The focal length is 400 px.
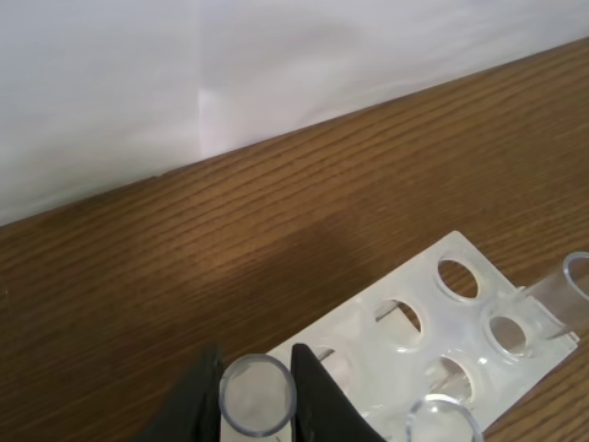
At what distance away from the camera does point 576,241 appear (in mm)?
289

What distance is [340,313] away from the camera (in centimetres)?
13.3

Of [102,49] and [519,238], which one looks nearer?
[102,49]

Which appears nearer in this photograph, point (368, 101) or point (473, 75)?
point (368, 101)

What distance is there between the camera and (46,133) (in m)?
0.205

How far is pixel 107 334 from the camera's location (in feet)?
0.688

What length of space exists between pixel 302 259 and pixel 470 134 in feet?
0.605

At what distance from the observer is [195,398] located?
70 mm

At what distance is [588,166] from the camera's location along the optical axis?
331mm

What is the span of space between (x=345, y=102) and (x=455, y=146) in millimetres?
93

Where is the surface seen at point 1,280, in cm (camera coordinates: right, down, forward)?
(-17.3, 3.5, 21.7)

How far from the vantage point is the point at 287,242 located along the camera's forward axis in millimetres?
257

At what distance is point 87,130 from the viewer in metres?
0.217

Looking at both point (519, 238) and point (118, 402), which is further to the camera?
point (519, 238)

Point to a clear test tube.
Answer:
(258, 395)

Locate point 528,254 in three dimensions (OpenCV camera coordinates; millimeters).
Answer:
(154, 22, 278)

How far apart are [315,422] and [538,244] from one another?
27.1 centimetres

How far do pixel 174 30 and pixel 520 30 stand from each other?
0.311 m
